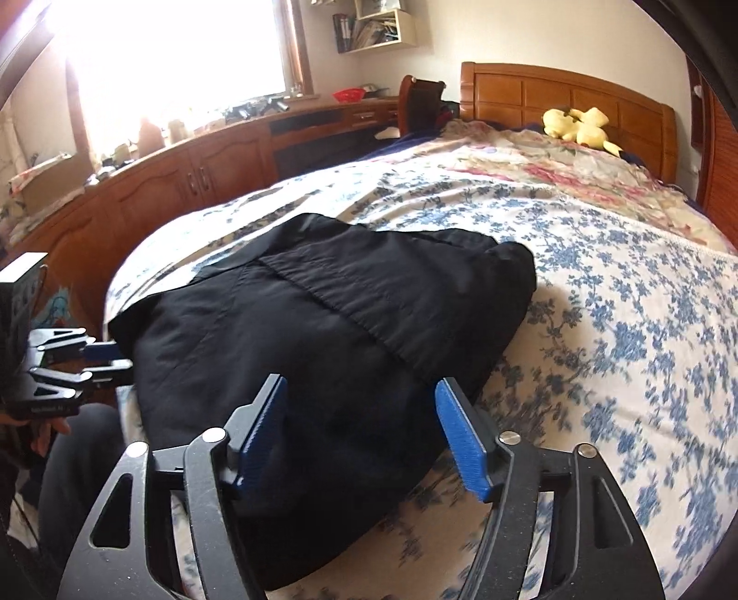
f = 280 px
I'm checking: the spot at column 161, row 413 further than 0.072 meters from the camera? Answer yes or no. Yes.
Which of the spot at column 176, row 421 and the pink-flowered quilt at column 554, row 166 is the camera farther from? Probably the pink-flowered quilt at column 554, row 166.
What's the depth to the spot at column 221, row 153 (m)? Its depth is about 0.93 meters.
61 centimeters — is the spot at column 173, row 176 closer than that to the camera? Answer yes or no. No.
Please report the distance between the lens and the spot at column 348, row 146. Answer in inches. 59 inches.
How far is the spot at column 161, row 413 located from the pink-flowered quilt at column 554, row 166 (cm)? 123 centimeters
